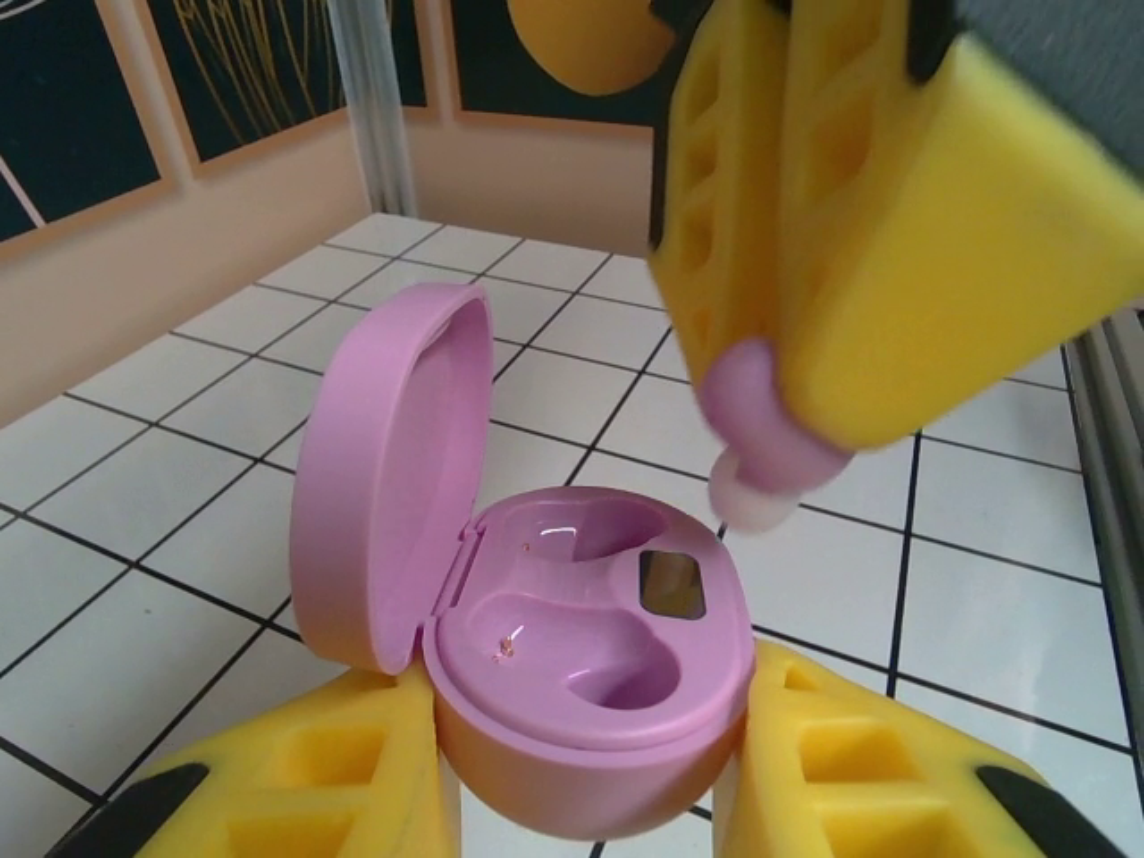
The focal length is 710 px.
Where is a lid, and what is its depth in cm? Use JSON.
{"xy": [406, 469], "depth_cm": 9.4}
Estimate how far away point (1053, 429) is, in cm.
48.3
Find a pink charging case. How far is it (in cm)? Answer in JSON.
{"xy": [578, 621], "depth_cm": 8.8}
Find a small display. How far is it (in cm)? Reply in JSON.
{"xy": [669, 576], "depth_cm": 9.5}
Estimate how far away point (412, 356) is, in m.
0.067
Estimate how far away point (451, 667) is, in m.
0.077
